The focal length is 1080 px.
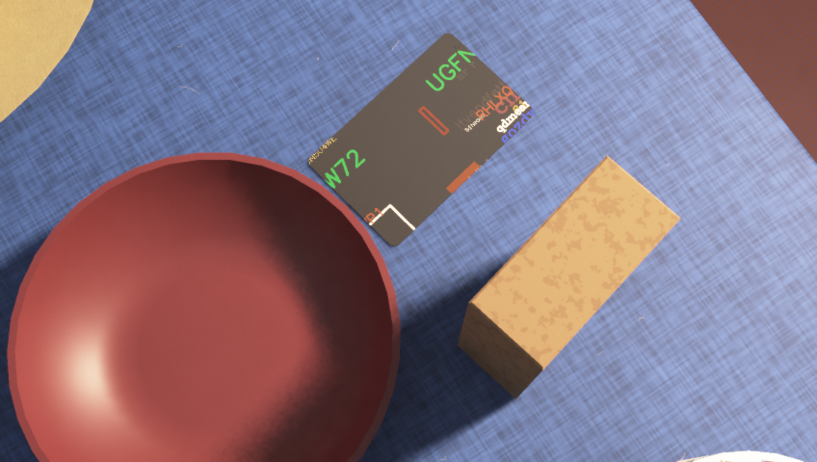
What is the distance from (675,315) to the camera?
44.4 centimetres

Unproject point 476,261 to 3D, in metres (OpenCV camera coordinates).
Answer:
(0.028, 0.013, 0.450)

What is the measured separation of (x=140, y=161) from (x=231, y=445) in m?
0.127

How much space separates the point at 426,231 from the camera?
453mm

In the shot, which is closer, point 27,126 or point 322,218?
point 322,218

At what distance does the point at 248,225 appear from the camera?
0.443 m

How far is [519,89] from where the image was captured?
1.538ft

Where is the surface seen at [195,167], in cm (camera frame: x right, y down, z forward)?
(-8.5, -2.5, 43.0)

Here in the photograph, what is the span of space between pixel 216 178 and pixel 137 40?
0.086 meters

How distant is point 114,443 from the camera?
0.421 m

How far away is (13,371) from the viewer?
0.407 m

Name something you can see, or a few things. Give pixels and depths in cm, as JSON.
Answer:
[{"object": "bowl", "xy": [205, 321], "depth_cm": 44.0}, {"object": "card", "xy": [421, 139], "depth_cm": 46.3}]

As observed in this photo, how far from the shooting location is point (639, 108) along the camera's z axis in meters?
0.466

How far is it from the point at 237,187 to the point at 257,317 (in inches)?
2.10

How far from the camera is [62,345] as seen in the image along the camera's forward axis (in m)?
0.425

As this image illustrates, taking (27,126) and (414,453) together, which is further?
(27,126)

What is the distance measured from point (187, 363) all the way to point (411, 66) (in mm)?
158
